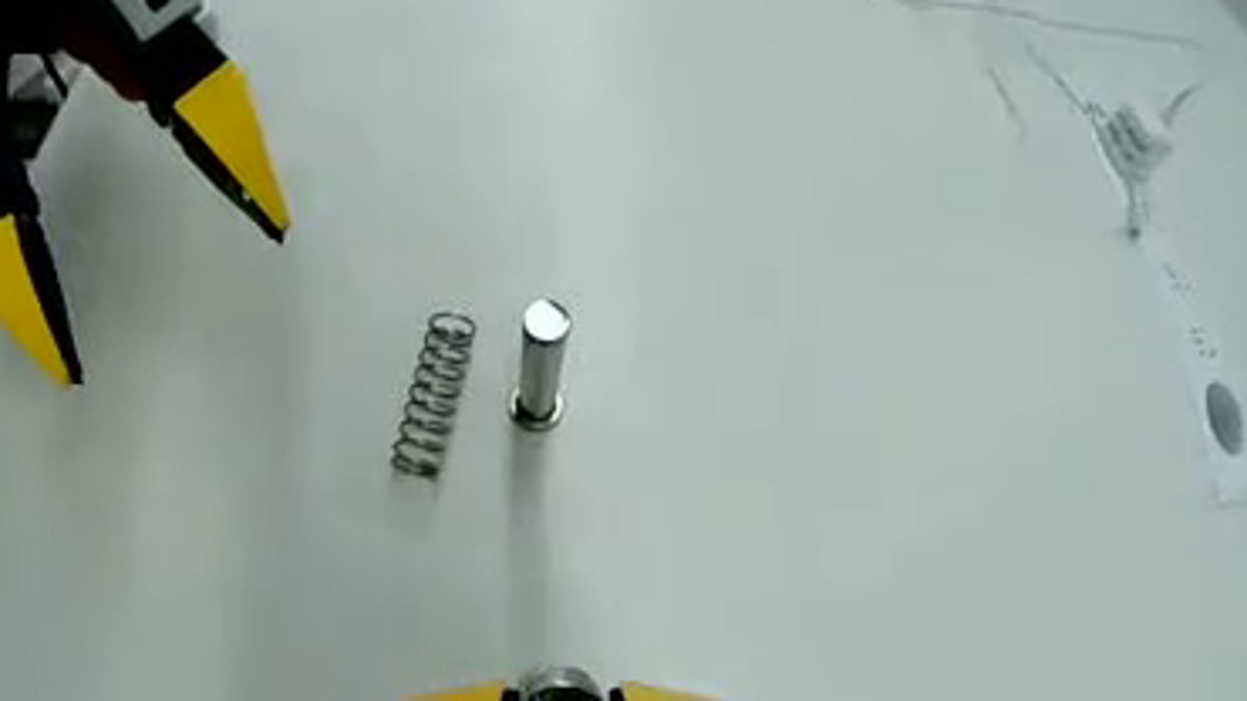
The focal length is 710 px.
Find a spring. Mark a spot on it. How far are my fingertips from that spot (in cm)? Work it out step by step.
Where the fingertips would meet: at (588, 683), depth ≈ 12.5 cm
Spring: at (443, 355), depth ≈ 22.0 cm
Ahead = object depth - fingertip depth = 22.0 - 12.5 = 9.5 cm
Right of the fingertips ≈ -4.3 cm
Down from the fingertips ≈ -6.3 cm
Straight-line distance = sqrt(ahead^2 + right^2 + down^2) = sqrt(9.5^2 + (-4.3)^2 + (-6.3)^2) = 12.2 cm
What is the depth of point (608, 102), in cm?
29.0
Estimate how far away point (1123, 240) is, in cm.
29.8
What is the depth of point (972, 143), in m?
0.310
